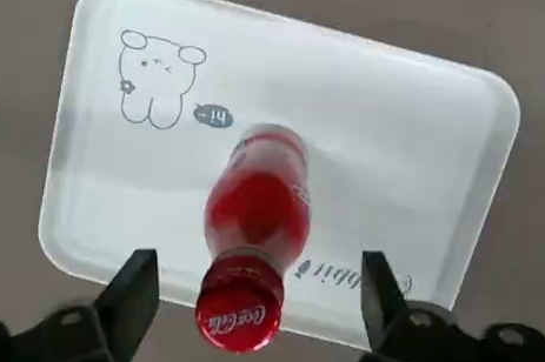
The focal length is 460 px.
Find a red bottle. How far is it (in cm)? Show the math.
Pixel: (258, 205)
Edge pixels: (205, 234), (303, 243)
Size in pixels = √((303 - 205)² + (243 - 234)²) = 98 px
True size ≈ 4.2 cm
Distance = focal length · true size / size in pixels = 460 · 4.2 / 98 = 19.7 cm
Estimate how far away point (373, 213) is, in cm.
33.0
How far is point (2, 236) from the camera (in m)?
0.34
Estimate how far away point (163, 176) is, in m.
0.33
